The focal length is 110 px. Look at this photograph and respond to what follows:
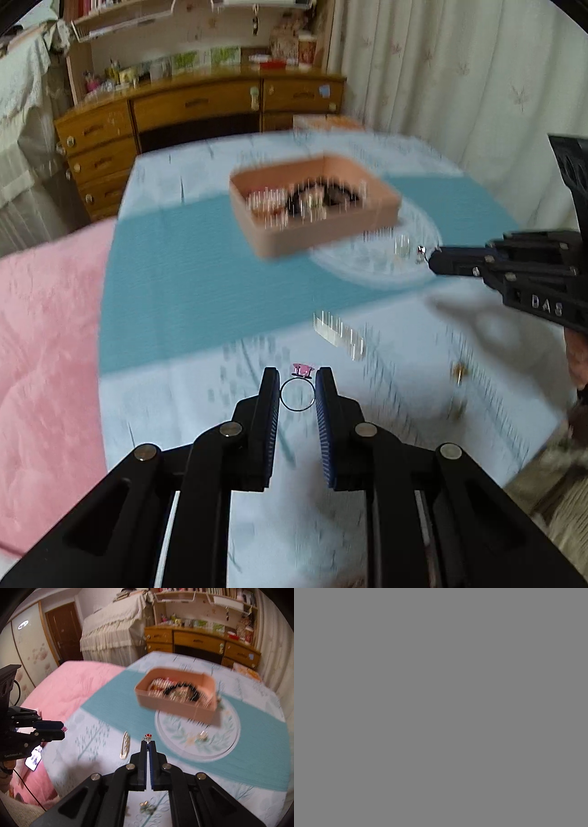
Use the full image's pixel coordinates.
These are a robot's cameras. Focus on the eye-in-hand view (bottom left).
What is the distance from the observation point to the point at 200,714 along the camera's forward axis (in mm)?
203

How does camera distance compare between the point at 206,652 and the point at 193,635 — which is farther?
the point at 206,652

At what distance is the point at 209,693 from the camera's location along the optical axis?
0.265 metres

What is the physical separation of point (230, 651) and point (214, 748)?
950 millimetres

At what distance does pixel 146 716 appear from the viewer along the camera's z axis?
0.252m

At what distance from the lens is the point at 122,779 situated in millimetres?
63

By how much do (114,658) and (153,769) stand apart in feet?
5.428

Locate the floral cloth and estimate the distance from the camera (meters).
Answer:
[88,735], 0.238 meters

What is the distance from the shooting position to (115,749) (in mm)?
207

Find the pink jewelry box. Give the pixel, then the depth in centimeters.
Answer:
(176, 705), 21.8 centimeters

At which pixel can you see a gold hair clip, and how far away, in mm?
(125,746), 208 mm

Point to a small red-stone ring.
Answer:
(148, 736)

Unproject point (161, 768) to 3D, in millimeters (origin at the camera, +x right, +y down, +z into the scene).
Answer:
(11, 40, 78)

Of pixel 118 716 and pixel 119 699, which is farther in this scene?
pixel 119 699

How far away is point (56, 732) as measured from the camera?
0.421 ft

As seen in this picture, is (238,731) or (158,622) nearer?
(238,731)

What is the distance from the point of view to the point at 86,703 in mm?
321

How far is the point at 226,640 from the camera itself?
1.960ft

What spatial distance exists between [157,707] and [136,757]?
0.166 m

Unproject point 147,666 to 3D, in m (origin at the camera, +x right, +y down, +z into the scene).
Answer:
(-0.002, -0.190, 0.415)

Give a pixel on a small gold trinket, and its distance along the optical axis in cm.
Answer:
(145, 804), 13.5 cm

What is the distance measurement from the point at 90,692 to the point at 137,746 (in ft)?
1.710
